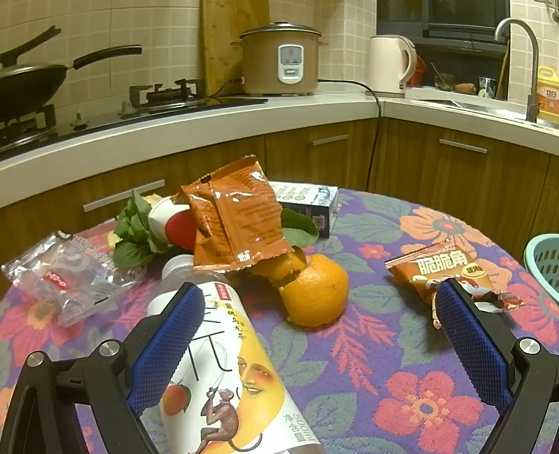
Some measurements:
Now find how far the point at (440, 52) is from the point at (299, 136). In centimetres, please. Round it.
104
farther from camera: the point at (440, 52) than the point at (391, 440)?
yep
What depth would a depth sensor at the camera report for the point at (368, 431), in centimetres? Round it.
14
Work out which of the point at (380, 62) and the point at (299, 136) is closer to the camera.
point at (299, 136)
Range to the point at (249, 451), in centimetres? Round it.
9
If you measured straight from the point at (368, 431) to the point at (249, 451) with a ruler, what would you get, in centimetres? Round it.
9
